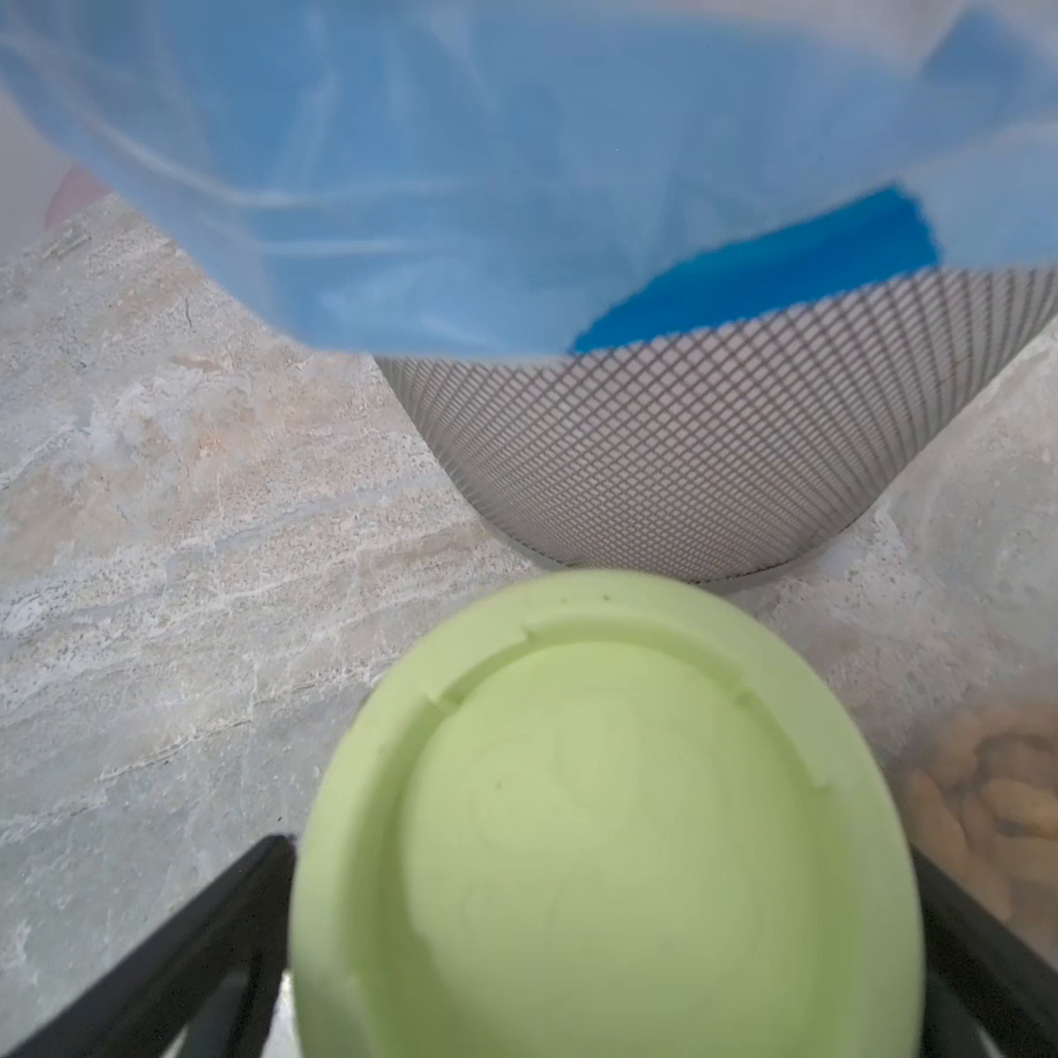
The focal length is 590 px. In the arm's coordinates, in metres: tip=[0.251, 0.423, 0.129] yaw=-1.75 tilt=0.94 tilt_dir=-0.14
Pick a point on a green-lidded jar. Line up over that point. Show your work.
Green-lidded jar: at (598, 732)
Going straight down, the gripper lands at: (594, 868)
Gap right in the picture ≈ 0.001 m
Gap up in the picture ≈ 0.016 m
Picture right, in the arm's axes = (cos(yaw), sin(yaw)) = (cos(-1.75), sin(-1.75)) = (-0.178, -0.984)
Picture up, in the arm's axes = (-sin(yaw), cos(yaw)) = (0.984, -0.178)
Move = gap right × picture right + gap up × picture up = 0.001 × (-0.178, -0.984) + 0.016 × (0.984, -0.178) = (0.016, -0.004) m
Target = tip + move = (0.251, 0.423) + (0.016, -0.004) = (0.267, 0.419) m
Length of the move = √(0.016² + (-0.004)²) = 0.016 m
Lined up to begin with (within 0.02 m)? 0.016 < 0.02, so yes
